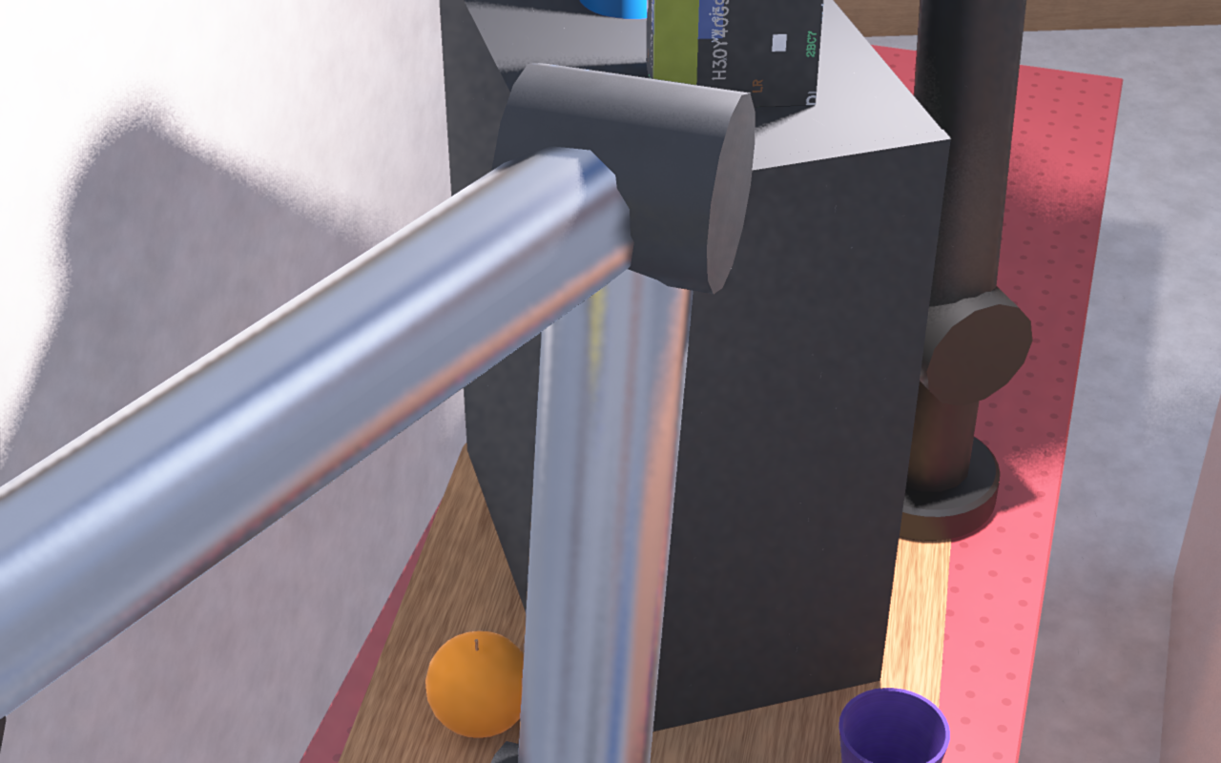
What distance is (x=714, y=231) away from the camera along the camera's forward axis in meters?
0.969

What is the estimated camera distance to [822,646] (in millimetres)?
1418

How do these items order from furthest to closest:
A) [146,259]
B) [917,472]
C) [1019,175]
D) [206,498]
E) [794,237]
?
[1019,175]
[146,259]
[917,472]
[794,237]
[206,498]

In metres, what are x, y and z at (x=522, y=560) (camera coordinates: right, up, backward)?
(-0.070, -0.142, -1.491)

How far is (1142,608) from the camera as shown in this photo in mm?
2608

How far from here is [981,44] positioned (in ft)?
4.323

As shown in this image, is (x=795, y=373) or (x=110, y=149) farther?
(x=110, y=149)

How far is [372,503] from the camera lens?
239.6 centimetres

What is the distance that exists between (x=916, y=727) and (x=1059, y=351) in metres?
0.572

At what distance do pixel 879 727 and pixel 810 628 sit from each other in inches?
3.64

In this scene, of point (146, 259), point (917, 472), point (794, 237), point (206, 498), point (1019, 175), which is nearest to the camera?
point (206, 498)

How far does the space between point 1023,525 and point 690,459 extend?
0.460 metres

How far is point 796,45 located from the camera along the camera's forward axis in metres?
1.166

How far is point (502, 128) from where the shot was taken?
97.1 centimetres

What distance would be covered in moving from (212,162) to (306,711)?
2.615 feet

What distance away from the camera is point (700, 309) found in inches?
46.72

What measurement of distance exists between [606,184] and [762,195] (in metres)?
0.216

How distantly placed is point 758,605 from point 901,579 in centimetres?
22.5

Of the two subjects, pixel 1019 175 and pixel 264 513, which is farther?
pixel 1019 175

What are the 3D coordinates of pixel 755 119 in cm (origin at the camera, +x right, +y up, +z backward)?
(9.1, 16.4, -118.1)

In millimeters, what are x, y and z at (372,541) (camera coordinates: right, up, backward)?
(-307, -206, -2422)

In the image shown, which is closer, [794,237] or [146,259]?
[794,237]

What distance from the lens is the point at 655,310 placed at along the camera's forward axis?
39.50 inches
